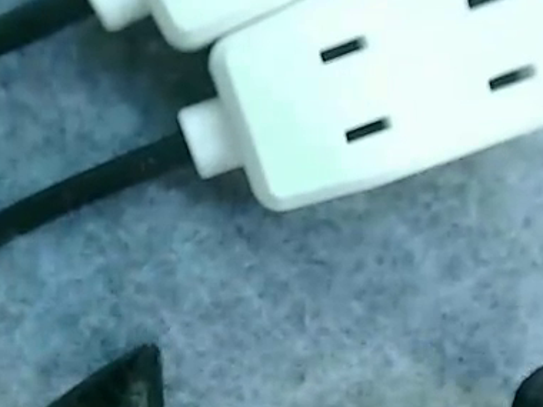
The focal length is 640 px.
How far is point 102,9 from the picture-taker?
0.090 meters

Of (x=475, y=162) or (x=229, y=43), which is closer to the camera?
(x=229, y=43)

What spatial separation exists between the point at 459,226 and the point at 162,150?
0.054 meters

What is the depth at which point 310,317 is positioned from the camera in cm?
11.5

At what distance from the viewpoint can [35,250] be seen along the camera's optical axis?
0.107 meters

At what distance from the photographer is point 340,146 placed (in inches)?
3.70

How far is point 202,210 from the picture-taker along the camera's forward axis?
0.110 meters

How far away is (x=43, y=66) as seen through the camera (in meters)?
0.103

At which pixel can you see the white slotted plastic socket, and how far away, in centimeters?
[390,64], 9.3 centimeters

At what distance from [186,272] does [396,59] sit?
49mm

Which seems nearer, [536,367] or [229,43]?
[229,43]

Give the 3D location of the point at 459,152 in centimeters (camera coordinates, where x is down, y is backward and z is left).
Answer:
(-0.7, -9.7, -2.7)

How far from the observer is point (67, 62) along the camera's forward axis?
0.103m

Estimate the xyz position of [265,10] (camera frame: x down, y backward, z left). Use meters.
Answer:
(-0.027, -0.091, 0.001)

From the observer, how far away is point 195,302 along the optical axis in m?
0.112
